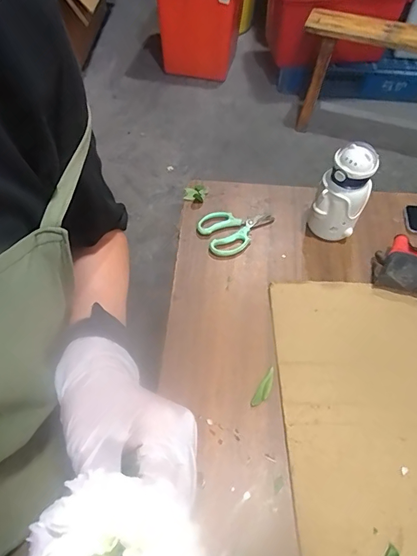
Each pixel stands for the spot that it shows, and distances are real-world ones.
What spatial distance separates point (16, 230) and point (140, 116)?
2075 mm

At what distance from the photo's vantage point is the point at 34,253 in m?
0.264

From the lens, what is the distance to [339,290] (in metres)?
0.730

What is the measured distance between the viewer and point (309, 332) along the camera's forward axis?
2.240ft

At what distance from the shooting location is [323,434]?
0.587m

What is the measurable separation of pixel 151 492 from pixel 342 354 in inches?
20.88

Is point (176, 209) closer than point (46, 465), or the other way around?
point (46, 465)

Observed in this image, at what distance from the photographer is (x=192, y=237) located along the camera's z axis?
31.60 inches

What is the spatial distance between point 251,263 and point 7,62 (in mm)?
595

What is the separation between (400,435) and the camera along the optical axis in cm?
58.4

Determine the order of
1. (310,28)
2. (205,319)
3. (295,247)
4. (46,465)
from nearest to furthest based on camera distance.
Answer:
(46,465) < (205,319) < (295,247) < (310,28)

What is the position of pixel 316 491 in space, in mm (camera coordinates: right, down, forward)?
(147, 292, 550)

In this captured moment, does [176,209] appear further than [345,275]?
Yes

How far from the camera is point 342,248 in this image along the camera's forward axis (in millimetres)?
794

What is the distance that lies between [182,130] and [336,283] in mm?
1677

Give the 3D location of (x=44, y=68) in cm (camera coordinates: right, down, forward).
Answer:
(-9.0, -11.4, 22.2)

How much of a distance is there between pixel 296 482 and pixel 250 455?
0.232ft

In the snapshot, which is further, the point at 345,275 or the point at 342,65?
the point at 342,65

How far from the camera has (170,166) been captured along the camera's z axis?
6.245ft

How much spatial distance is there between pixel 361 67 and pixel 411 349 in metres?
1.835

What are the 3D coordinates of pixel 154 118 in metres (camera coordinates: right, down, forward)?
(-0.283, -0.824, 2.131)

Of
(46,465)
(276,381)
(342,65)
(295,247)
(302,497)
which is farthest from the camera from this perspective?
(342,65)

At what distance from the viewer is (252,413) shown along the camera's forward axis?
606 mm
